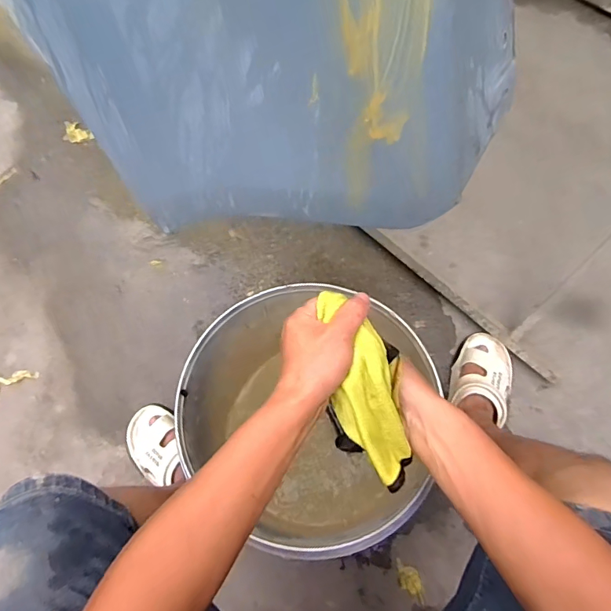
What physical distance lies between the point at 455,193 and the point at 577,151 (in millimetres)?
860

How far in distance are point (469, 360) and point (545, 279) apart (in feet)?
0.812

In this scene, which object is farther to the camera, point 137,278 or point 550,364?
point 137,278

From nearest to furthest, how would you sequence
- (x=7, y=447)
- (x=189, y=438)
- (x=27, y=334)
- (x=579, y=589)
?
(x=579, y=589), (x=189, y=438), (x=7, y=447), (x=27, y=334)

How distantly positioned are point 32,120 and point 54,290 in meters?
0.497

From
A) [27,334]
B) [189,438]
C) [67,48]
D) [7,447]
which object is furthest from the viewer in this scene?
[27,334]

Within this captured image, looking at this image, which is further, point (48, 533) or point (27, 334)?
point (27, 334)

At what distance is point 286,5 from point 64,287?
0.852 meters

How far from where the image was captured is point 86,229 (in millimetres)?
1025

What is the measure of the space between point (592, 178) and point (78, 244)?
1172 millimetres

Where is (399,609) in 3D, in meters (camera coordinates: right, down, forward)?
(0.151, 0.487, 0.722)

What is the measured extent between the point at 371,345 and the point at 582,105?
1076 millimetres

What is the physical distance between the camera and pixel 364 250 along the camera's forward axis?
978 millimetres

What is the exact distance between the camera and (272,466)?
1.150 ft

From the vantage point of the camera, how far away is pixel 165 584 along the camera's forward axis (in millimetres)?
298

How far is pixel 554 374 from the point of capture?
845 millimetres

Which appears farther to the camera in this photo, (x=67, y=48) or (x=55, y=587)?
(x=67, y=48)

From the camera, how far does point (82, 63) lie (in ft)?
1.420

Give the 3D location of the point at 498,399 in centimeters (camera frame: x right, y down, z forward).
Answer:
(32.6, 15.9, 76.1)

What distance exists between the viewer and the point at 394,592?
0.729m

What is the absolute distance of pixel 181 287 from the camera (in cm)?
95.5

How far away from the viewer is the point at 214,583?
0.321 metres

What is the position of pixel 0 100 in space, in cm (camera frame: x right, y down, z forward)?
(-79.3, -53.4, 116.9)
